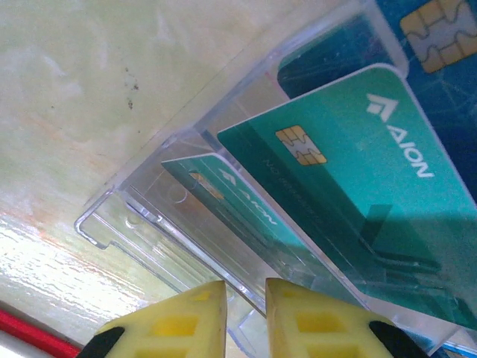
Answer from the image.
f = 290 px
### Trimming the image upward from its lower edge, which of the teal card at (358, 171) or the blue card at (440, 45) is the last to be trimmed off?
the blue card

### In the picture, is moving to the teal card at (358, 171) from the centre a move away from or towards the right edge?
towards

### Scanning this image left to right, as in English, would you reach the blue card at (440, 45) before or after the centre?
after

